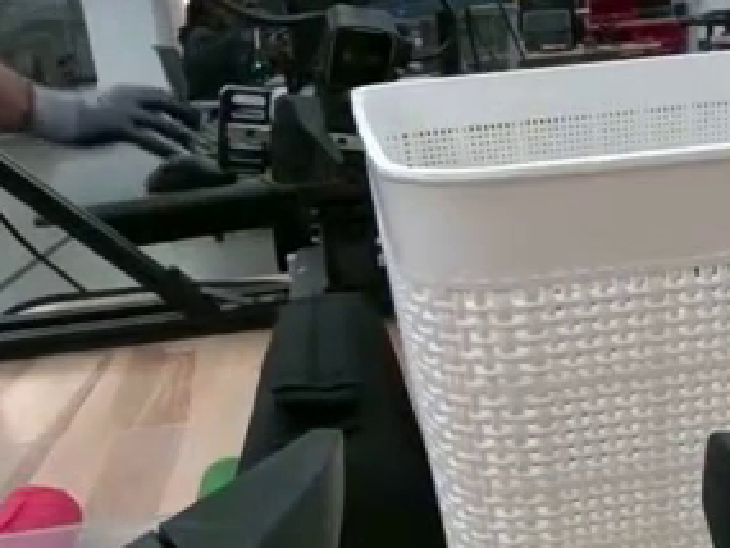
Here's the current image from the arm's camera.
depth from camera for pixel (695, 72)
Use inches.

17.4 inches.

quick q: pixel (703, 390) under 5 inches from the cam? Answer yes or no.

No.

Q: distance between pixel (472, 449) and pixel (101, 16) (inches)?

215.0 inches.

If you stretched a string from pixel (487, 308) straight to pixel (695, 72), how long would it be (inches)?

13.1 inches.

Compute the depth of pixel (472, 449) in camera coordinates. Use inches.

7.5 inches.

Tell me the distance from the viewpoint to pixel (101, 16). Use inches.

204.0 inches.

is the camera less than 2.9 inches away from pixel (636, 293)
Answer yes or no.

No.

